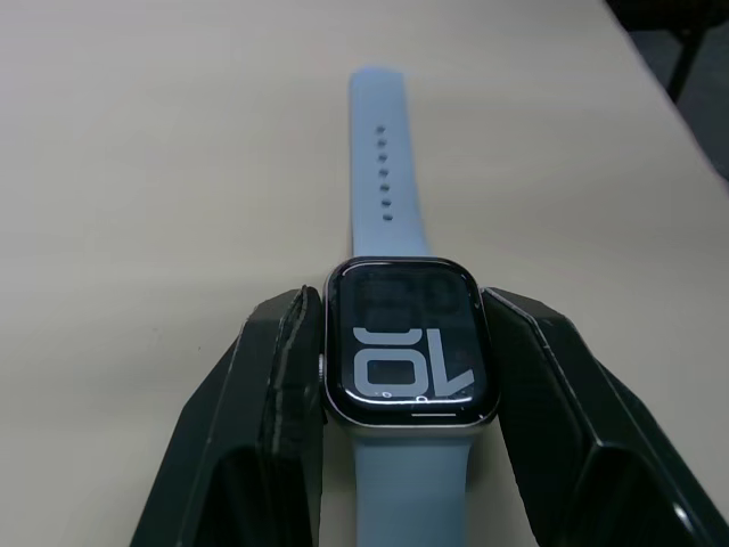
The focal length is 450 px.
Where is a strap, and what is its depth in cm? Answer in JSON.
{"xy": [385, 211], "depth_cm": 12.4}
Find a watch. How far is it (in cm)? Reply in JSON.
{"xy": [408, 381], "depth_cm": 8.3}
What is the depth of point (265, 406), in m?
0.059
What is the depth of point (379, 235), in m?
0.118
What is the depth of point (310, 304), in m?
0.089
